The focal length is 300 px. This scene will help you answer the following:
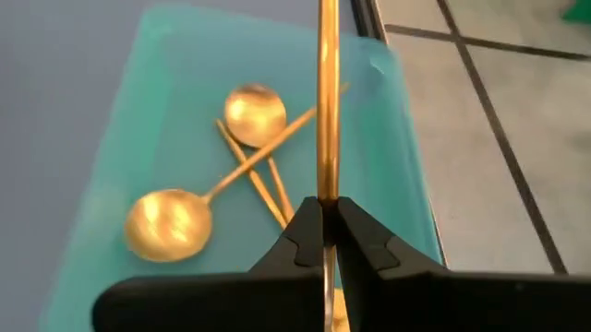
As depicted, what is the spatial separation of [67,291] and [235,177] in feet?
0.40

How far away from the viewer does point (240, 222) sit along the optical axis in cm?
21.2

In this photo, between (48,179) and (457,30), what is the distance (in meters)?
2.21

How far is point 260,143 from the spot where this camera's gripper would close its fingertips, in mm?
130

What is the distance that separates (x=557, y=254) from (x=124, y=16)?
1751mm

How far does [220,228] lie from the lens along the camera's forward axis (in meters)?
0.21

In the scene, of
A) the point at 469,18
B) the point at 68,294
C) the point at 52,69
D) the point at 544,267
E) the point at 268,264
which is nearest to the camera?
the point at 268,264

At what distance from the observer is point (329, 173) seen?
0.10 meters

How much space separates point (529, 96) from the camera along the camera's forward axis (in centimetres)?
173.6

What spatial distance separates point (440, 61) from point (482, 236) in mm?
993

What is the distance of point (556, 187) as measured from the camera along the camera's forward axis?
1.48 m

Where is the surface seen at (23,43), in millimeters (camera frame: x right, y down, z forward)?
(-217, -98, 238)

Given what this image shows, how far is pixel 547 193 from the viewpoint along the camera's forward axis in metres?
1.45

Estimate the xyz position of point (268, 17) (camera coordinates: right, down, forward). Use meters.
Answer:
(-0.029, -0.157, 0.313)

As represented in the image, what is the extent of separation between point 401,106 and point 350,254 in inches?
7.20

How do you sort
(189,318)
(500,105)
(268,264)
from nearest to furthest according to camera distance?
(189,318), (268,264), (500,105)

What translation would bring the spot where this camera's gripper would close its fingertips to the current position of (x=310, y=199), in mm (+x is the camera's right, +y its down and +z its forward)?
(-5, -7, -5)

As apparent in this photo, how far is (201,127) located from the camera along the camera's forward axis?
238 millimetres

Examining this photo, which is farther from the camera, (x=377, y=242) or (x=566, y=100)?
(x=566, y=100)

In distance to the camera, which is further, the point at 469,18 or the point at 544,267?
the point at 469,18

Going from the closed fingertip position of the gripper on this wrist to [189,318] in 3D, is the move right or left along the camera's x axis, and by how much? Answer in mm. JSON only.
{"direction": "left", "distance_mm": 24}

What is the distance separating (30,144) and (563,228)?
6.154 feet

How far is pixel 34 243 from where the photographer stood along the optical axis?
182 mm

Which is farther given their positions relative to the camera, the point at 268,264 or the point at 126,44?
the point at 126,44

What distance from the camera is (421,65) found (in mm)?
1642

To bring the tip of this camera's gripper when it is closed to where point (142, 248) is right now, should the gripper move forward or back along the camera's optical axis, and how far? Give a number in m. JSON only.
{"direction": "forward", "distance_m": 0.066}

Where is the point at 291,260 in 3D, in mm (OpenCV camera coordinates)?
(-1, 20, 64)
